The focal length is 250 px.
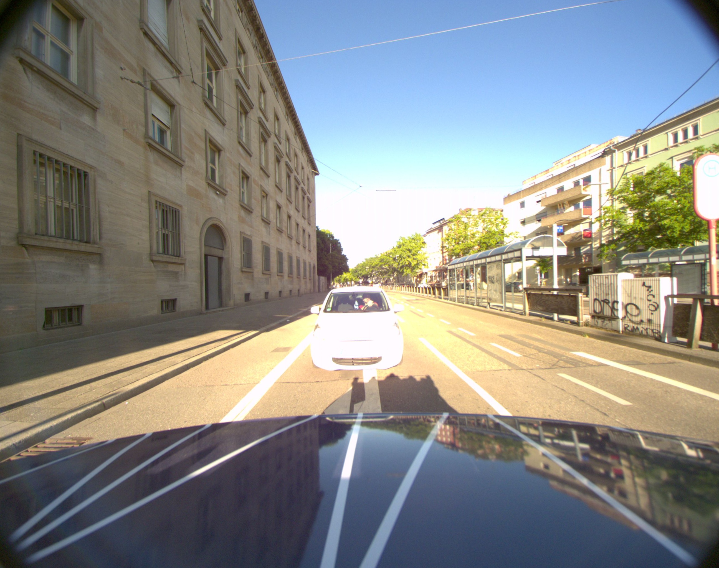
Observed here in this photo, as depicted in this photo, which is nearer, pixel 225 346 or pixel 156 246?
pixel 225 346

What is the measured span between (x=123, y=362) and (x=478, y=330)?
30.7 feet

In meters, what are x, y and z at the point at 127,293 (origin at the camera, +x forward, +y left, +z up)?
(8.03, 7.42, -0.20)

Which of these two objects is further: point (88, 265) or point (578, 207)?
point (578, 207)

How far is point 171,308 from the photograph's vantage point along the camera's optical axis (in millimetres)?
9990

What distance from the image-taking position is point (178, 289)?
1019 centimetres

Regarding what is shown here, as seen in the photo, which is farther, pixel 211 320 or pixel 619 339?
pixel 211 320

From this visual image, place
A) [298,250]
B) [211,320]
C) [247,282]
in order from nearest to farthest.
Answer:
[211,320], [247,282], [298,250]

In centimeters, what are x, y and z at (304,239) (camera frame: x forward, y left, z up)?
(3359, 745, 633)

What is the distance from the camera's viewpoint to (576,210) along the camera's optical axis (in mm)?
30527

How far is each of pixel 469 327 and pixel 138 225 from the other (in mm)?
11772

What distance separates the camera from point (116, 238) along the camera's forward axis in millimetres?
7686

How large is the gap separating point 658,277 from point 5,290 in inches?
1066

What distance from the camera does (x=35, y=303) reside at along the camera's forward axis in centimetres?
574

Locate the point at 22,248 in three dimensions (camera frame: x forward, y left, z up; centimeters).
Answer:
(547, 733, 82)

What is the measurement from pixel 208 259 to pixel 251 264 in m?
4.12

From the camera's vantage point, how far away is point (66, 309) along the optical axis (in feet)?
20.9

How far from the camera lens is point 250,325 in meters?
10.1

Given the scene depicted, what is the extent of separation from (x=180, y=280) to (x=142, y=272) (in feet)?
5.76

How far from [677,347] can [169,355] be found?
11.0 m

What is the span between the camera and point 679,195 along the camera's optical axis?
63.9 feet

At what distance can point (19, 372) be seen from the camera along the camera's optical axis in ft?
15.2

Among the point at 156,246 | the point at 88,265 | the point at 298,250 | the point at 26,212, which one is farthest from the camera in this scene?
the point at 298,250
